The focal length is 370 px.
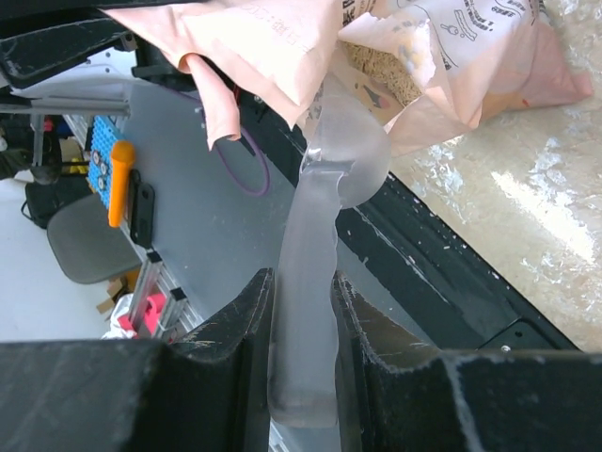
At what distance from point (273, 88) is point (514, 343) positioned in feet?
1.155

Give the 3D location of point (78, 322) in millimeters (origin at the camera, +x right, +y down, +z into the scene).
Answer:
(-1277, 503, 2034)

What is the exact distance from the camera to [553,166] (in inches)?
12.99

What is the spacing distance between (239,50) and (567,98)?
27.7 centimetres

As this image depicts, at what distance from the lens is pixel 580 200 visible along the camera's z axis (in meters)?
0.322

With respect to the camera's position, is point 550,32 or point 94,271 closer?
point 550,32

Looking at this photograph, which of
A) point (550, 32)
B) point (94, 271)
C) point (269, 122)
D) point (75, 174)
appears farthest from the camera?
point (75, 174)

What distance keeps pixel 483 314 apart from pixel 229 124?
0.350 metres

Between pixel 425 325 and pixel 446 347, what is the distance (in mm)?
33

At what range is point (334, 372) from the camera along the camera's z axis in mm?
116

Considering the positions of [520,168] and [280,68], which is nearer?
[280,68]

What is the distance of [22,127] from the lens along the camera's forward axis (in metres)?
1.285

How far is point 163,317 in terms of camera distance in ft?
2.707

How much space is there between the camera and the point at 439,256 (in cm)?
41.3

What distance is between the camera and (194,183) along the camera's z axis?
68.1cm

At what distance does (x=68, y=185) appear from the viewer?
7.499 feet

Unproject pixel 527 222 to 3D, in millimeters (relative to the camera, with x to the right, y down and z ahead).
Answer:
(211, -9, 353)

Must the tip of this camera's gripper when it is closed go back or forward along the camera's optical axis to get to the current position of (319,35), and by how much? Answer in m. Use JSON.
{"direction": "forward", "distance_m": 0.021}

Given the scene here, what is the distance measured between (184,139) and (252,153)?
0.596 feet

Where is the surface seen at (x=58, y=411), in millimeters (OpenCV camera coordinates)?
(-21, 15, 30)

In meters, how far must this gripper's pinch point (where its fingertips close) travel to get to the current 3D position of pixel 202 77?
0.102

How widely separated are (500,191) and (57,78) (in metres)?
0.544

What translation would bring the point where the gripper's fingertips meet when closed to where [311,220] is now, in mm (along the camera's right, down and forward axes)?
(3, -22, 0)

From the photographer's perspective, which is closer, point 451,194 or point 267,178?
point 451,194

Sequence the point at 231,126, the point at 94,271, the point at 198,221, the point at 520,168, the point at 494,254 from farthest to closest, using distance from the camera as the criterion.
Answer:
1. the point at 94,271
2. the point at 198,221
3. the point at 494,254
4. the point at 520,168
5. the point at 231,126

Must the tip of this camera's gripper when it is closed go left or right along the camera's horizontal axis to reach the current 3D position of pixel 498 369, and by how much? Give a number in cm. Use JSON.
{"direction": "right", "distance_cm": 1.8}

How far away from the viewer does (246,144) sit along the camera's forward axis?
22.47 inches
